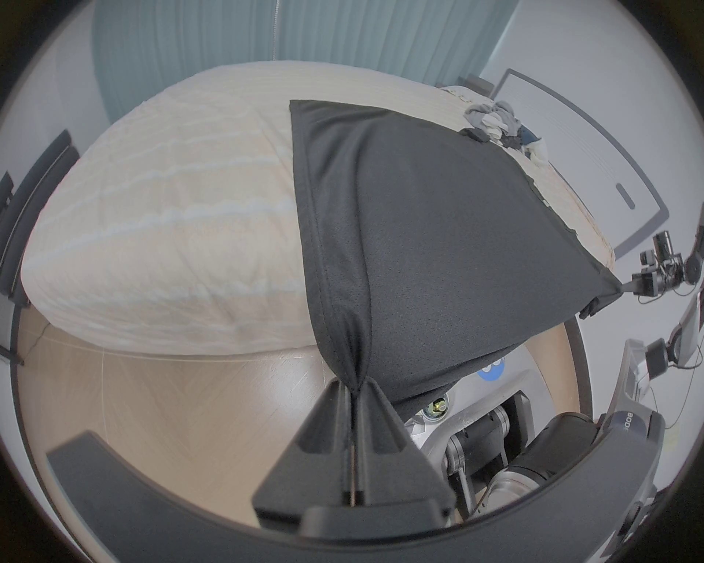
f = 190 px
Q: Can you tell if the spot at (240, 416) is closer to the camera than the spot at (311, 230)?
A: no
Q: Compare the depth of the spot at (269, 262) and the spot at (223, 126); which is closer to the camera?
A: The spot at (269, 262) is nearer the lens.
Q: Let me know the depth of the spot at (347, 159).
A: 19.2 cm or so.
